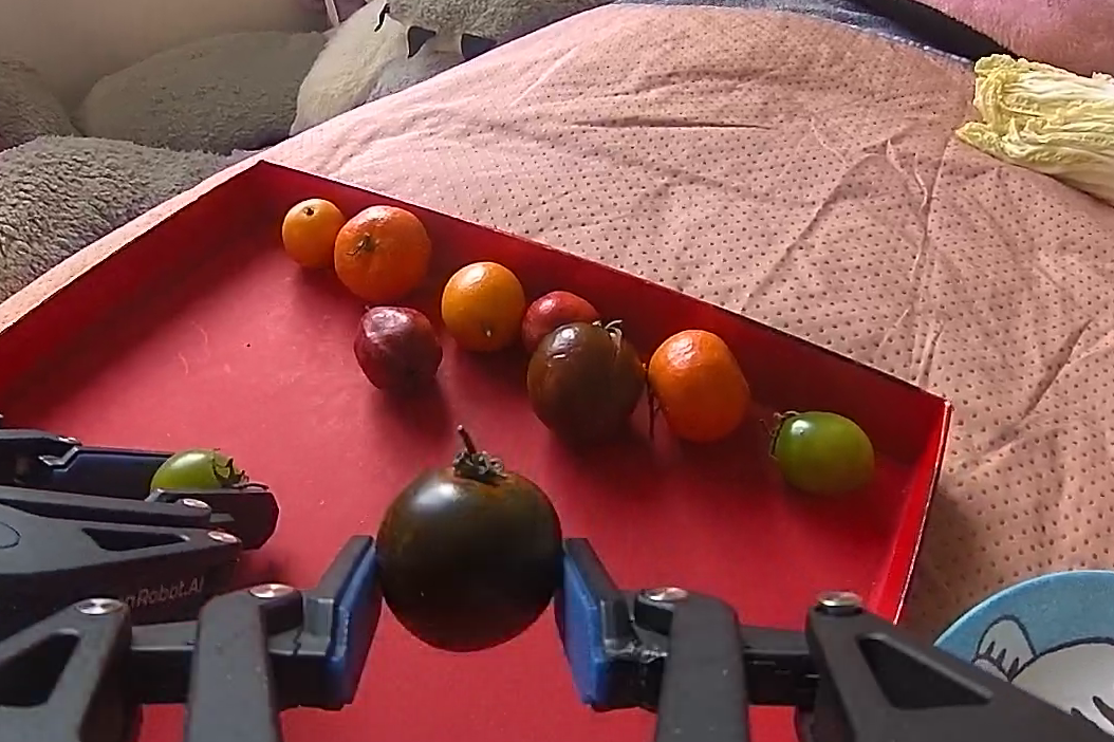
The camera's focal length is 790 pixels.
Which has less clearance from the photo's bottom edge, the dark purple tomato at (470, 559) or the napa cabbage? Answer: the dark purple tomato
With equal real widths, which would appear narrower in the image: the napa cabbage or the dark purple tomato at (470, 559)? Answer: the napa cabbage
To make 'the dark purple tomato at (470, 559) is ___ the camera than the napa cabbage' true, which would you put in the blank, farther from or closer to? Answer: closer to
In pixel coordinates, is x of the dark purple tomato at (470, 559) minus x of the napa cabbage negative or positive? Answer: negative
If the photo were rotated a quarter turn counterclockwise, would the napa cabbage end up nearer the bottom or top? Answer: top
